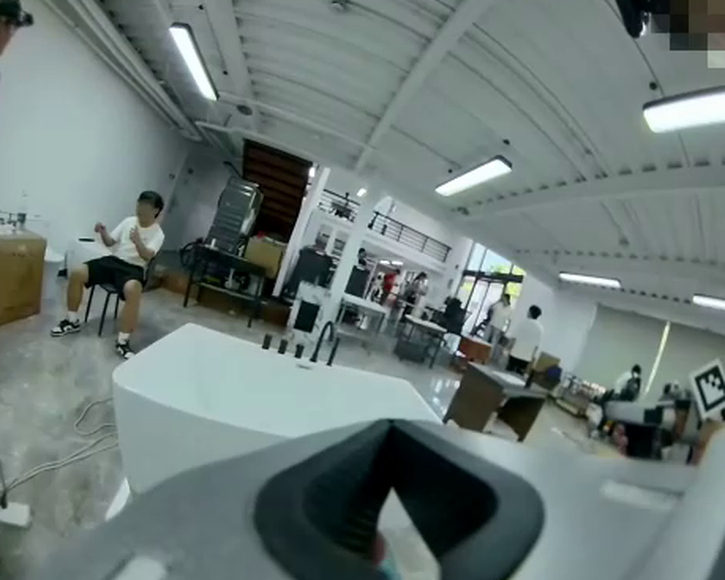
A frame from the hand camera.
> Where in the image do you see the bathtub, and how far from the camera (in meters)?
(x=245, y=402), 1.0 metres
> What is the distance between the camera and the surface at (x=473, y=168) in meters? No need to be exact.
2.5
